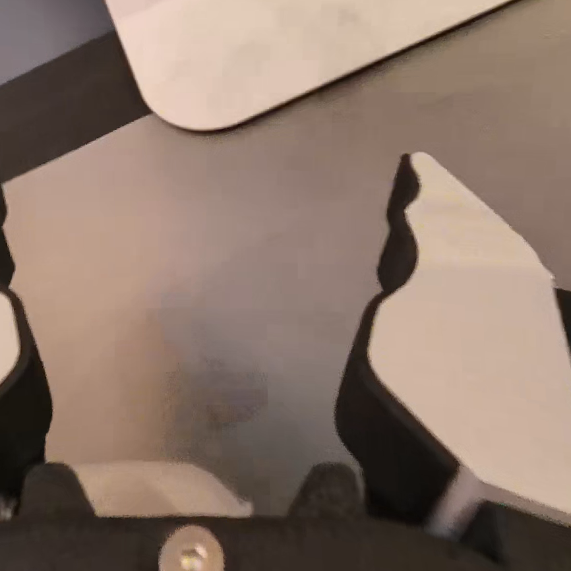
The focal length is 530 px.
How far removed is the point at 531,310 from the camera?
89mm

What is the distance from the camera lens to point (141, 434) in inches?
6.71

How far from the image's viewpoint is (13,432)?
69mm

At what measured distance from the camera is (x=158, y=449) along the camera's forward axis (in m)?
0.169

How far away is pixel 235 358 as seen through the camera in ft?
0.569

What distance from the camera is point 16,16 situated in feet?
0.688

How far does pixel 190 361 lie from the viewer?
174 mm

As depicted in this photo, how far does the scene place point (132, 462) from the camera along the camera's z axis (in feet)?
0.554

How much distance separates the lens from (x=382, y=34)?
0.189 metres
